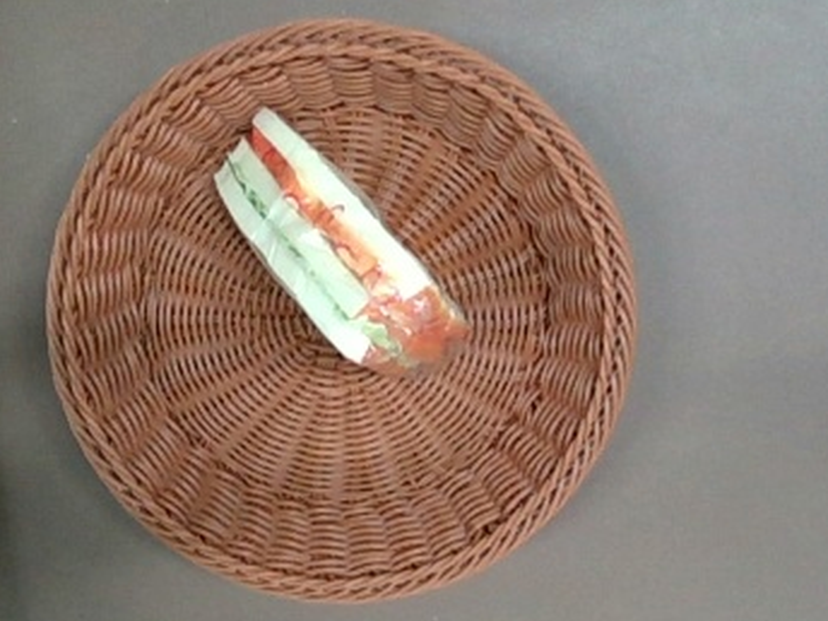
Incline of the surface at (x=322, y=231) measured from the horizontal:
45 degrees
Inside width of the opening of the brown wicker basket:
0.274 m
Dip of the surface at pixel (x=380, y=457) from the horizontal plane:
1 degree
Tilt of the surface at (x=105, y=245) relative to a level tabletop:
61 degrees
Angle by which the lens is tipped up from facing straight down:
10 degrees
